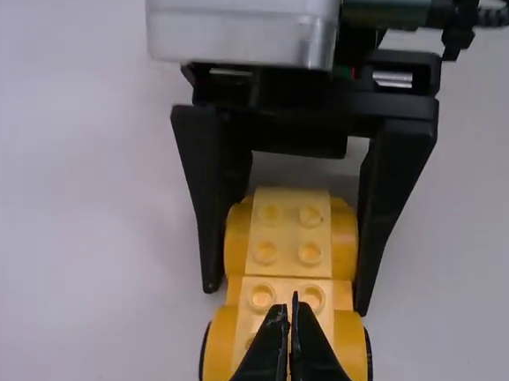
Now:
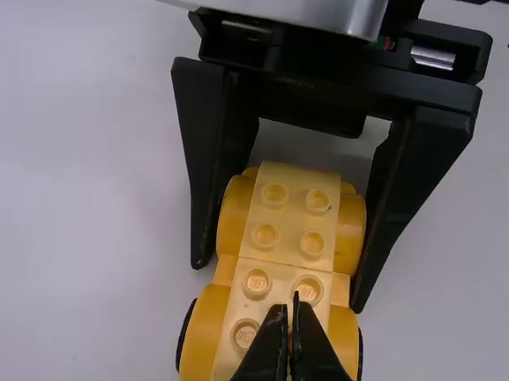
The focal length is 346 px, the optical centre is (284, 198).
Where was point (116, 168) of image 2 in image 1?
[129, 209]
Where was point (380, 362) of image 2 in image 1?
[387, 360]
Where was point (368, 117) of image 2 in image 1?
[349, 138]
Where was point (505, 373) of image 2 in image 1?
[504, 359]
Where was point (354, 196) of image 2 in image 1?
[345, 208]
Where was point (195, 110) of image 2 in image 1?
[197, 149]
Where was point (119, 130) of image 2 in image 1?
[128, 175]
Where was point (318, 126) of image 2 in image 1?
[307, 153]
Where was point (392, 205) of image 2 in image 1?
[377, 212]
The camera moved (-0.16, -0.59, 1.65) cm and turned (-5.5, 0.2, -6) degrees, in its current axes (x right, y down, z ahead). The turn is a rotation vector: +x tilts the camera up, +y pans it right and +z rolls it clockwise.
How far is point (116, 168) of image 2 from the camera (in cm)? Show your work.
Match in image 1: (129, 209)
Lens distortion: small
With the camera's turn undone = (129, 209) rotated by (5.5, -0.2, 6) degrees = (128, 159)
Disparity in x = 128 − 116 = 12 px
Pixels from centre = 128 − 284 = -156 px
Depth = (focal length × move right − pixels from centre × move ahead) / disparity = (346 × (-0.16) − (-156) × 1.65) / 12 = (-55.36 − (-257.4)) / 12 = 202.04 / 12 = 16.8 cm
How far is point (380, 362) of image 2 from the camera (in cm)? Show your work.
Match in image 1: (387, 360)
Lens distortion: small
With the camera's turn undone = (387, 360) rotated by (5.5, -0.2, 6) degrees = (367, 330)
Disparity in y = 330 − 362 = -32 px
Pixels from centre = 330 − 198 = 132 px
Depth = (focal length × move down − pixels from centre × move ahead) / disparity = (346 × (-0.59) − 132 × 1.65) / (-32) = (-204.14 − 217.8) / (-32) = -421.94 / (-32) = 13.2 cm
